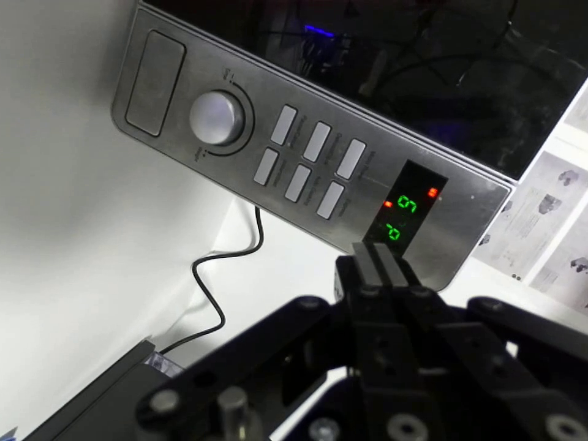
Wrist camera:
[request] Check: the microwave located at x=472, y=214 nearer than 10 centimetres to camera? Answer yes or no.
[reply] no
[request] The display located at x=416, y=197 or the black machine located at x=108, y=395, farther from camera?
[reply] the black machine
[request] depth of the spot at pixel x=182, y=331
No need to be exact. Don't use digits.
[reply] eighty-three centimetres
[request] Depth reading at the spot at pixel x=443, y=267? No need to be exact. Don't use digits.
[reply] twenty-five centimetres
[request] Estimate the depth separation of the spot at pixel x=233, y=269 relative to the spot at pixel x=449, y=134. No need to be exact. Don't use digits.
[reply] fifty-four centimetres
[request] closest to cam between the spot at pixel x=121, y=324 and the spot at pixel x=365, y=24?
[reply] the spot at pixel x=365, y=24
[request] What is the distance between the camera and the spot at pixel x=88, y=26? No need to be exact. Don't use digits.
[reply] twenty-seven centimetres
